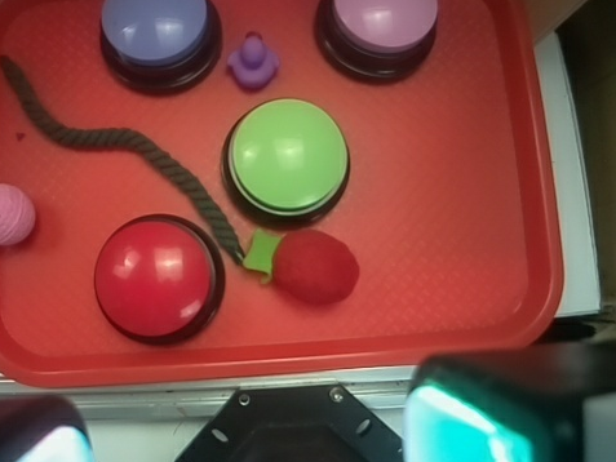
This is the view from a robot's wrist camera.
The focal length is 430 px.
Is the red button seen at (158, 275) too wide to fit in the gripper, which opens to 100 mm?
No.
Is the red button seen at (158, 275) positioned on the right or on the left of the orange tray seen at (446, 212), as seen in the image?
Left.
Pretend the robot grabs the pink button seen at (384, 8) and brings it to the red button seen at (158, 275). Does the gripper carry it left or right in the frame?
Left.
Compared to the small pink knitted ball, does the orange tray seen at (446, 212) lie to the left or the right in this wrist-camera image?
Right.
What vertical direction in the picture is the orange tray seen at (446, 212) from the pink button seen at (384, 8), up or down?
Down.
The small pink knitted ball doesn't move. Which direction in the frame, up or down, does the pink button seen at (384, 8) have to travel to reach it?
Down.
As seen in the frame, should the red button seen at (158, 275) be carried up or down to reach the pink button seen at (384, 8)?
Up.
